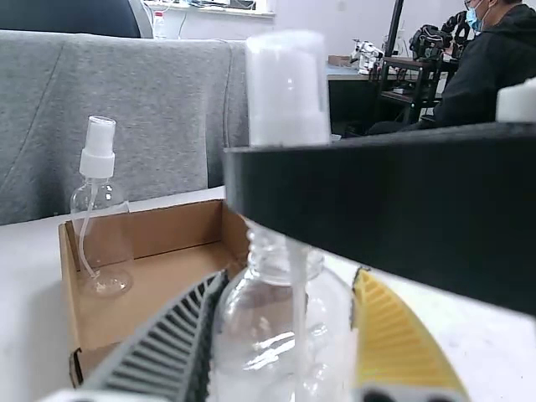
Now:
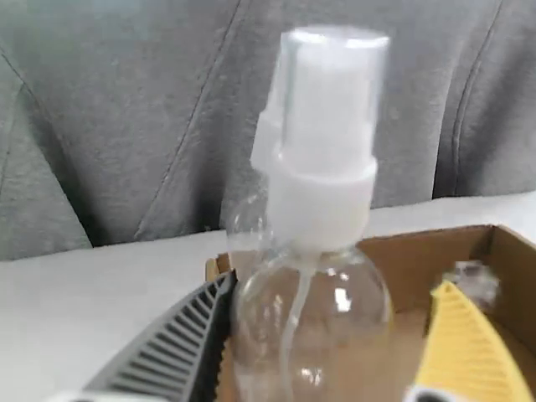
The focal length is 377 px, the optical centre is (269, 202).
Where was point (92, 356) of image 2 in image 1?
out of view
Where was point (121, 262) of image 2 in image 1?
out of view
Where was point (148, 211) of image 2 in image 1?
out of view
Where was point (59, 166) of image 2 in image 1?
out of view
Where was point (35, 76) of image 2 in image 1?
out of view
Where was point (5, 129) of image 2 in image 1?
out of view
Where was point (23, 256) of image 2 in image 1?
out of view
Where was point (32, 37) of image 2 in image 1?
out of view
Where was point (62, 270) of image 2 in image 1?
out of view
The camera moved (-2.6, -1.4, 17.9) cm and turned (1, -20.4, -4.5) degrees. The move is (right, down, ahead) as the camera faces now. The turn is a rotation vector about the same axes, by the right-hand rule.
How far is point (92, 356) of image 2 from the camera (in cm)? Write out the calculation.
Same point in image 1: out of view, so can't triangulate
Estimated depth ≈ 26.2 cm
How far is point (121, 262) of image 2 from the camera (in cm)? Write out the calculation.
Same point in image 1: out of view, so can't triangulate
Estimated depth ≈ 35.9 cm
